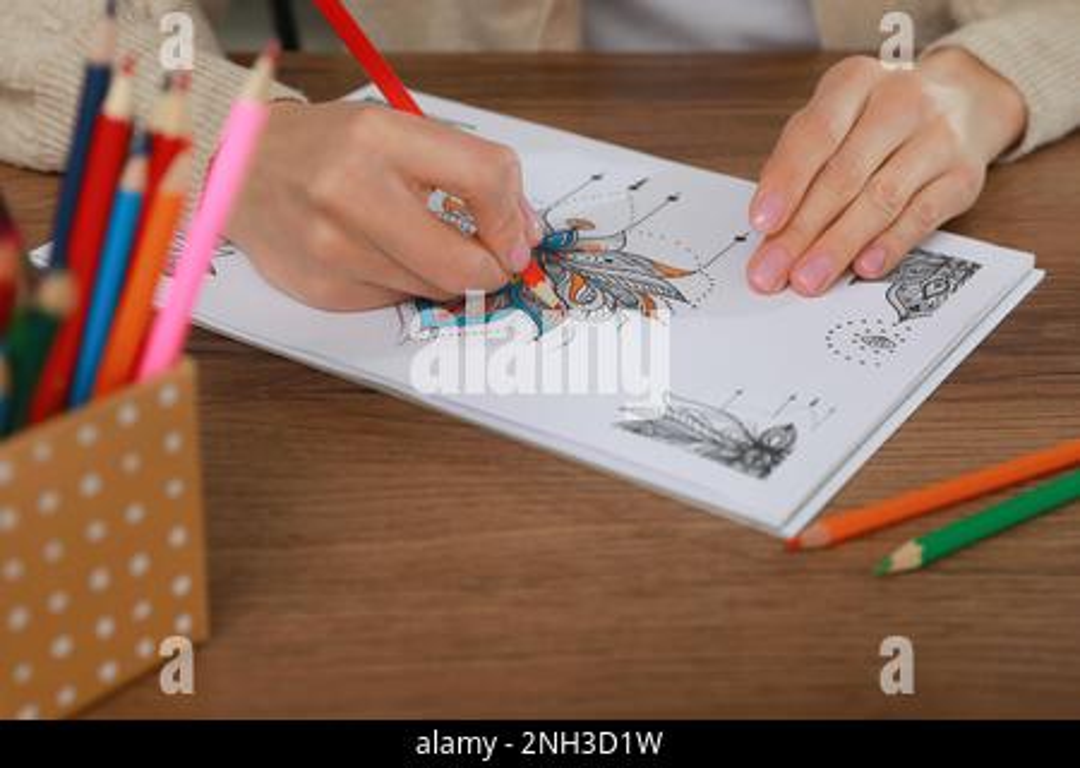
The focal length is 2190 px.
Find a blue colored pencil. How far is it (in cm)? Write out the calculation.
Location: (111, 270)
Edge pixels: (78, 406), (145, 135)
Size in the image = √((145 − 78)² + (406 − 135)²) = 279 px
Actual size ≈ 7.7 cm
Distance from the camera = focal length × actual size ÷ size in the image = 2190 × 7.7 ÷ 279 = 60.4 cm
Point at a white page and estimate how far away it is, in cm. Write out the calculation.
Location: (716, 334)
Edge pixels: (205, 291), (954, 363)
Size in the image = √((954 − 205)² + (363 − 291)²) = 752 px
Actual size ≈ 27.2 cm
Distance from the camera = focal length × actual size ÷ size in the image = 2190 × 27.2 ÷ 752 = 79.2 cm
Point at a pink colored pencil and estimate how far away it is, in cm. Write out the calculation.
Location: (210, 219)
Edge pixels: (145, 380), (274, 46)
Size in the image = √((274 − 145)² + (380 − 46)²) = 358 px
Actual size ≈ 9.8 cm
Distance from the camera = focal length × actual size ÷ size in the image = 2190 × 9.8 ÷ 358 = 59.9 cm
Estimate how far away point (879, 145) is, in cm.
90.3
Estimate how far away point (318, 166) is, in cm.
78.5
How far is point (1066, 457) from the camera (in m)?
0.74
